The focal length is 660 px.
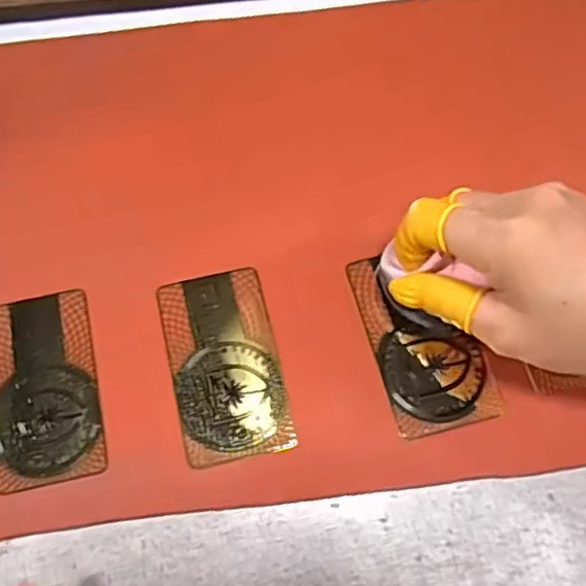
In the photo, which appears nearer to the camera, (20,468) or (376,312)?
(20,468)

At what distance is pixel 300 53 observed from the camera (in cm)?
41.2

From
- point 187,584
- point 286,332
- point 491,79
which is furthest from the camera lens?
point 491,79

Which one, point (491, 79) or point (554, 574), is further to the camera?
point (491, 79)

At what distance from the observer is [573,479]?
29.5cm

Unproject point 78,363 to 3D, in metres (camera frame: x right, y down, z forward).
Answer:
(-0.097, 0.032, 0.294)

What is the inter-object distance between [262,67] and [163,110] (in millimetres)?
69

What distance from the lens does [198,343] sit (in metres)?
0.30

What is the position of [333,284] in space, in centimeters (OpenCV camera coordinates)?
(1.9, -0.4, 31.2)

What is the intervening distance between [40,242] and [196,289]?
86mm

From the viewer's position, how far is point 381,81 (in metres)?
0.40

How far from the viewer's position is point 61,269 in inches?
12.29

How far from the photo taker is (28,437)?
0.925 ft

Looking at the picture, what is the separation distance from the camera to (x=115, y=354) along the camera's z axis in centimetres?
29.6

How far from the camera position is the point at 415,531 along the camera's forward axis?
28.5cm

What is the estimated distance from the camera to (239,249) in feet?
1.05

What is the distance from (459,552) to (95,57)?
331 mm

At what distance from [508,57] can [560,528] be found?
26.3cm

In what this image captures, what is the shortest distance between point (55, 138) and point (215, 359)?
167 millimetres

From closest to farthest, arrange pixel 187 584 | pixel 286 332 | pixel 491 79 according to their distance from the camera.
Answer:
pixel 187 584
pixel 286 332
pixel 491 79

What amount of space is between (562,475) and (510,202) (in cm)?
12.6

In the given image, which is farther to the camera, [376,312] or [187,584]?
[376,312]

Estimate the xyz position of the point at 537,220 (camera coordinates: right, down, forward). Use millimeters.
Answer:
(89, -26, 244)
